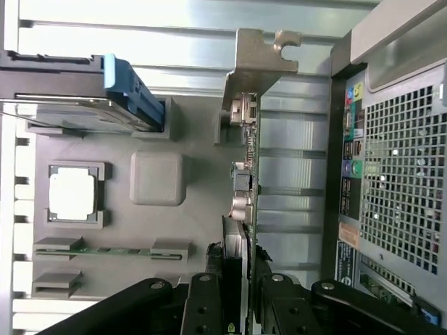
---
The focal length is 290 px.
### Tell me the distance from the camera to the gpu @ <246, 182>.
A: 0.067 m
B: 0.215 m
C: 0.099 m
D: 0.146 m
D

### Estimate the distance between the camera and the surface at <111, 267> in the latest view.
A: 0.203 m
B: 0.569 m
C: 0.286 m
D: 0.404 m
C

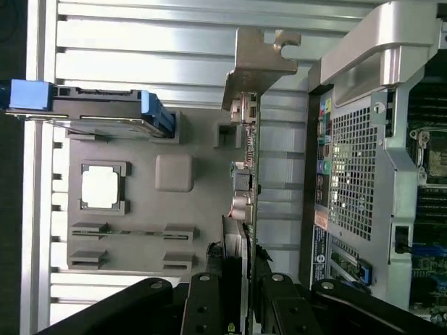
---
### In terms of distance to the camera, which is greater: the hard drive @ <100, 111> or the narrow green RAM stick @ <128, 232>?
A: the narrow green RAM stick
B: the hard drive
A

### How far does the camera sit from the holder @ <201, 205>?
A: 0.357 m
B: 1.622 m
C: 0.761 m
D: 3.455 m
A

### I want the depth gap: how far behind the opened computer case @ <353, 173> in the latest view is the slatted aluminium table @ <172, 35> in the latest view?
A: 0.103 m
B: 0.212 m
A

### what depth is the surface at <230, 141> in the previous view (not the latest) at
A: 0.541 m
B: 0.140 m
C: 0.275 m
C

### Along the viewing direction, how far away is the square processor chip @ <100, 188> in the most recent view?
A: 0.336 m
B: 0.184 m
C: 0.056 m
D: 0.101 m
A

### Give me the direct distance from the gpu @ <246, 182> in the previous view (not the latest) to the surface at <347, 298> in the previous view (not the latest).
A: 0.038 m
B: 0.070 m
B

